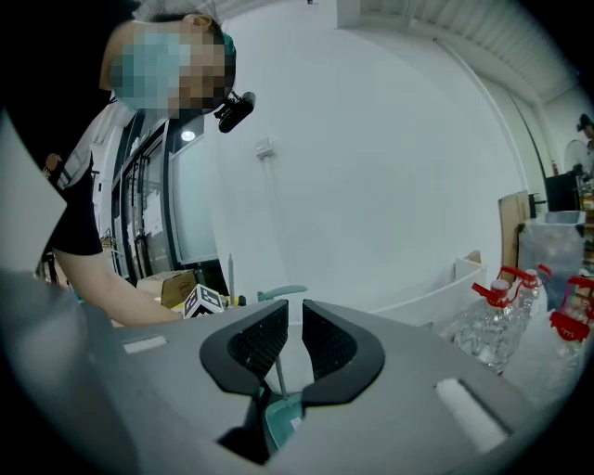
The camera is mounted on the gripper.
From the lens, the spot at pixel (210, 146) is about 71.1 cm away.
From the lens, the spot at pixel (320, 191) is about 59.2 cm away.
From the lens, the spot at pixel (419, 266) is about 51.2 cm away.
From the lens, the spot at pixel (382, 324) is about 6.2 cm away.
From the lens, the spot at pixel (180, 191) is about 118.4 cm away.
